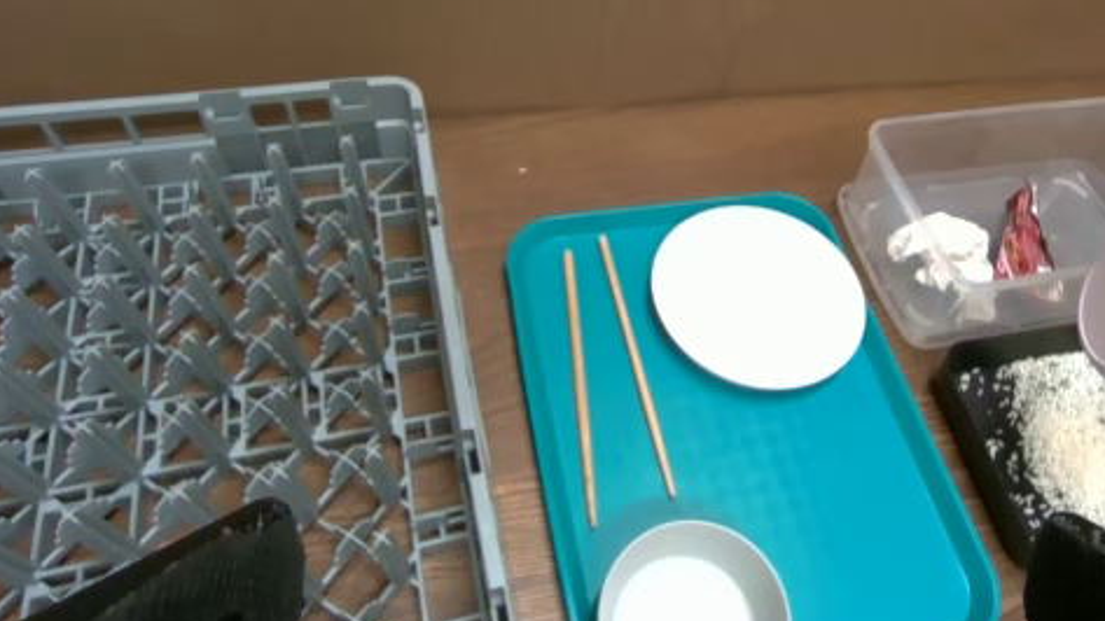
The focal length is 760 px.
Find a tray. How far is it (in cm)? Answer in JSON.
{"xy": [809, 465], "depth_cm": 58.4}
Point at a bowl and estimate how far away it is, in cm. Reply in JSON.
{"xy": [695, 605], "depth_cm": 50.6}
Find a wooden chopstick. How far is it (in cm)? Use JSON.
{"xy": [648, 400], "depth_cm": 59.3}
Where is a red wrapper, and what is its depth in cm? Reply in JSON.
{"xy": [1026, 250], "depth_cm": 70.8}
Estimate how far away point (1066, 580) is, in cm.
8.8
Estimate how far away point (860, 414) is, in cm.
61.7
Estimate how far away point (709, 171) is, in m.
0.75
